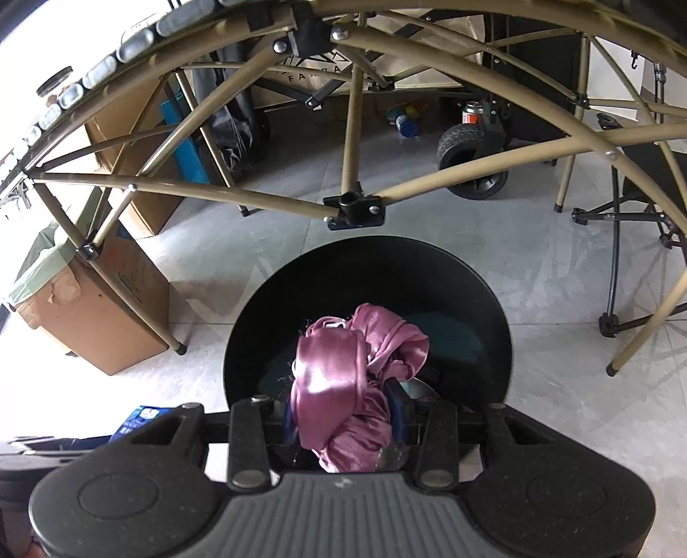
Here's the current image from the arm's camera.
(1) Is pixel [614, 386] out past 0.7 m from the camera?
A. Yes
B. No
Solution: B. No
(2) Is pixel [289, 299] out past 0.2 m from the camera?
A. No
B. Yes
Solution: B. Yes
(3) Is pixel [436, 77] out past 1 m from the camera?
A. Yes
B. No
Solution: B. No
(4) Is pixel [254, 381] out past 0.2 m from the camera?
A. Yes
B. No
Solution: A. Yes
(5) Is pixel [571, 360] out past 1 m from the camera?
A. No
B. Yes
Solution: A. No
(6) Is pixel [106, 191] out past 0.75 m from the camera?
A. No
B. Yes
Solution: A. No
